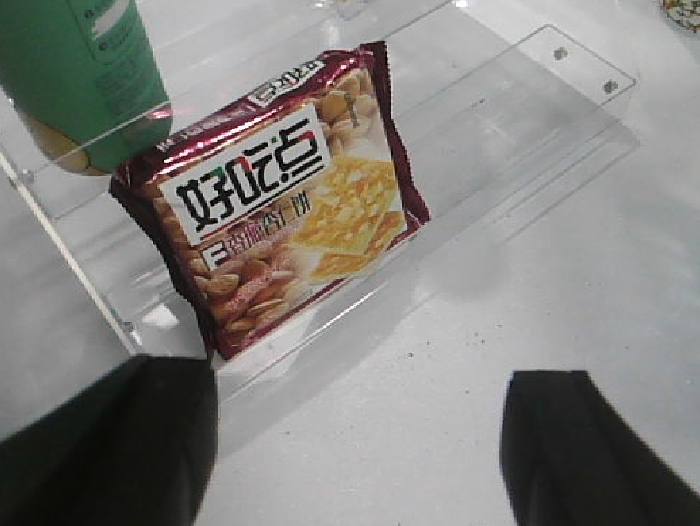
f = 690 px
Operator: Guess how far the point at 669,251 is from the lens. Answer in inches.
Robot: The point at 669,251 has a depth from the camera of 16.1 inches.
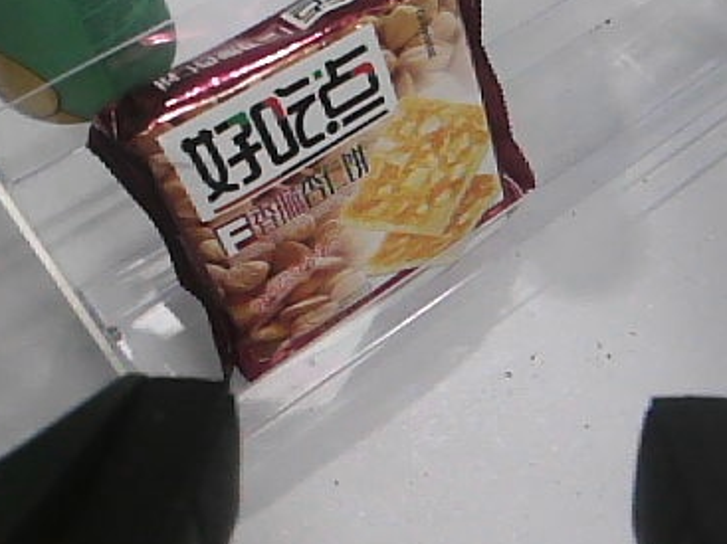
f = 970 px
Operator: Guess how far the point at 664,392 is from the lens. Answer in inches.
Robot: The point at 664,392 has a depth from the camera of 14.5 inches.
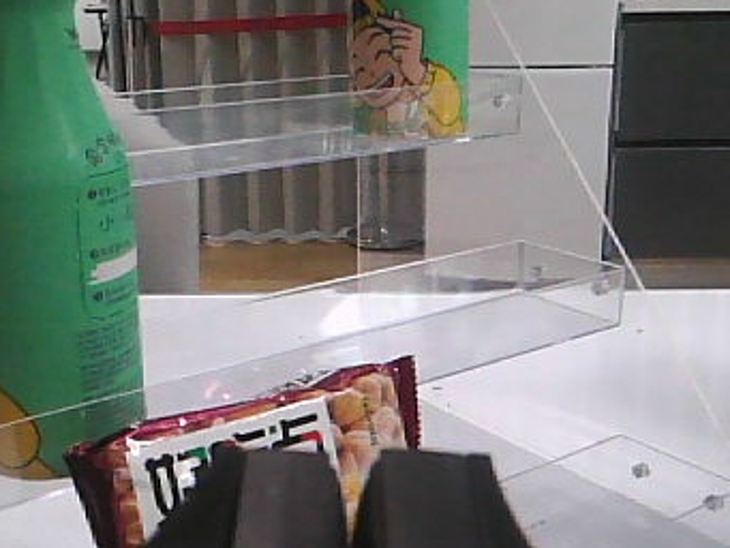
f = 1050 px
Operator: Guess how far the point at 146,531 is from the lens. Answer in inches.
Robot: The point at 146,531 has a depth from the camera of 13.8 inches.
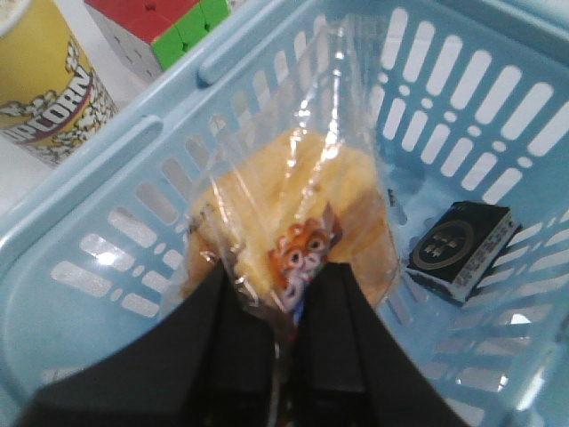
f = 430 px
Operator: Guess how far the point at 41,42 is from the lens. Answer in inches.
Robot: The point at 41,42 has a depth from the camera of 11.5 inches.
